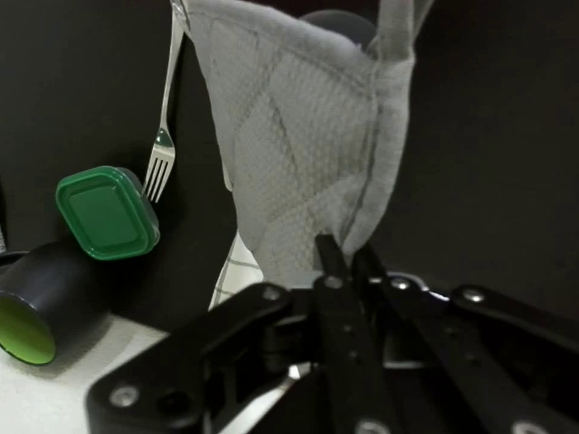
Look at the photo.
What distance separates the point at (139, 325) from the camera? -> About 19.9 inches from the camera.
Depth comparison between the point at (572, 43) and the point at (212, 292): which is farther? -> It's the point at (212, 292).
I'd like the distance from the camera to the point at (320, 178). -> 6.5 inches or so.
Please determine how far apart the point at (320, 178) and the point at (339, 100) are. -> Roughly 1.2 inches.
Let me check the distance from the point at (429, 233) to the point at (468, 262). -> 1.6 inches
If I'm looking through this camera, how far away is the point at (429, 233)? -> About 14.5 inches.
